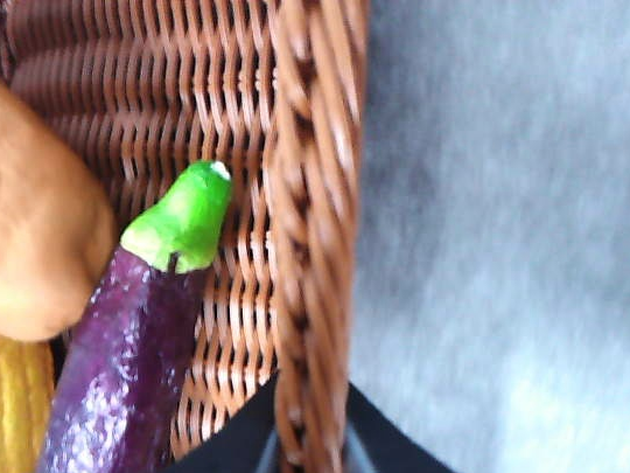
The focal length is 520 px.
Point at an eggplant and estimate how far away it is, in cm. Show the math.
Pixel: (131, 350)
Edge pixels: (85, 308), (193, 336)
Apparent size = √((193 − 85)² + (336 − 308)²) = 112 px
True size ≈ 3.0 cm
Depth = focal length × true size ÷ apparent size = 520 × 3.0 ÷ 112 = 13.9 cm
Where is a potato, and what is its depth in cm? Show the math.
Pixel: (23, 240)
Edge pixels: (23, 339), (25, 104)
Apparent size = √((25 − 23)² + (339 − 104)²) = 235 px
True size ≈ 6.4 cm
Depth = focal length × true size ÷ apparent size = 520 × 6.4 ÷ 235 = 14.2 cm
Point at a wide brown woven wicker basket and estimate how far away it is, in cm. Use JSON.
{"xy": [154, 87], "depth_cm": 16.6}
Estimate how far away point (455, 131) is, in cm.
14.3
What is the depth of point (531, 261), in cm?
14.1
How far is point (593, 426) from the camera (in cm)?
14.2
